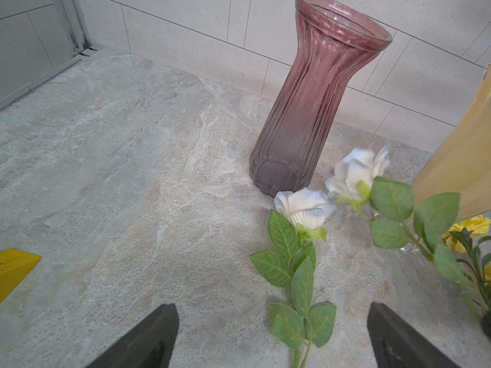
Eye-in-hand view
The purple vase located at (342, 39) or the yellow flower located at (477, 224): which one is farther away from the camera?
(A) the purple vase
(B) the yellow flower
B
